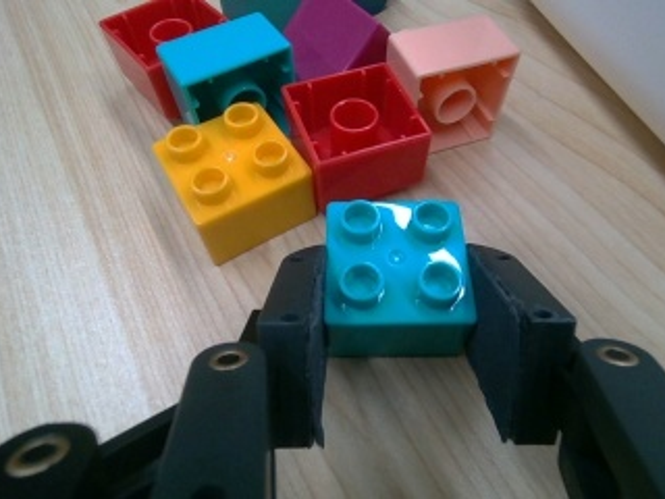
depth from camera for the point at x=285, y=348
~68 millimetres.
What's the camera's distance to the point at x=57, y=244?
~127 millimetres.
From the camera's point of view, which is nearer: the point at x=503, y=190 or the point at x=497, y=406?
The point at x=497, y=406.
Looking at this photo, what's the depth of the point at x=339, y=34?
~133 millimetres.
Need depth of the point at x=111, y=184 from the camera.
~137 millimetres.
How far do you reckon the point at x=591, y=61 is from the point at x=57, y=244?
~176 millimetres.
